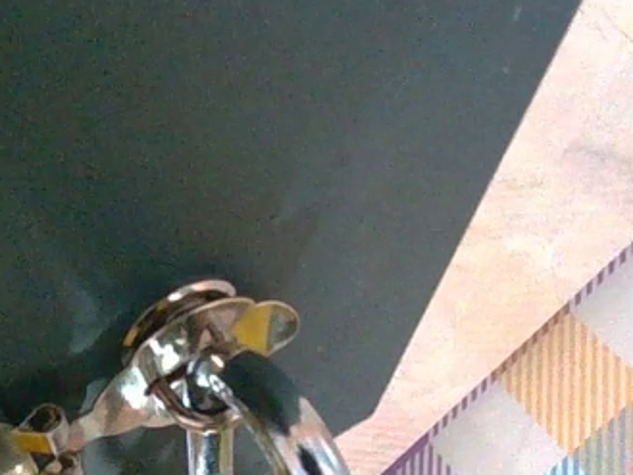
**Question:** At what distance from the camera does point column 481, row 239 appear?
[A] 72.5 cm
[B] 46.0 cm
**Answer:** B

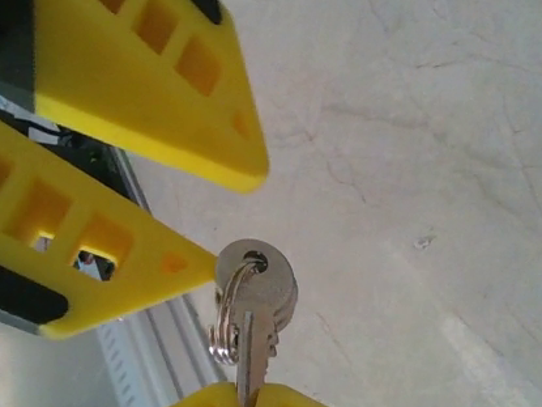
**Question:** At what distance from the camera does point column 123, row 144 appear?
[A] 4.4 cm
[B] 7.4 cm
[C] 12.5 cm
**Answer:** C

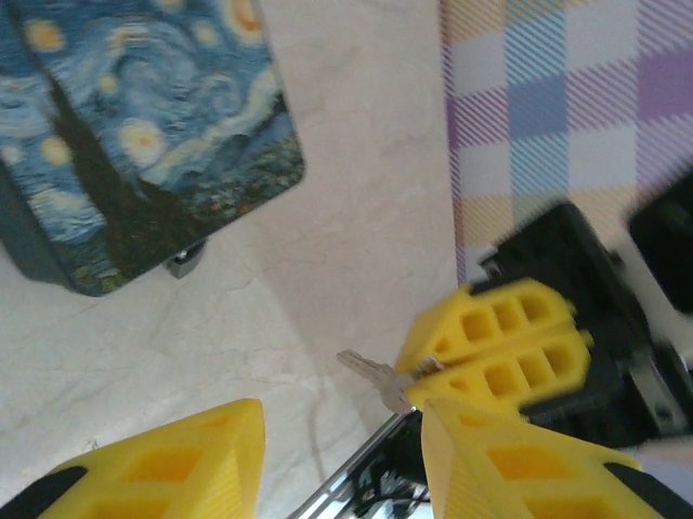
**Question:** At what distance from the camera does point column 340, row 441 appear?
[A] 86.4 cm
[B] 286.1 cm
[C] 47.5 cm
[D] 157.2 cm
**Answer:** C

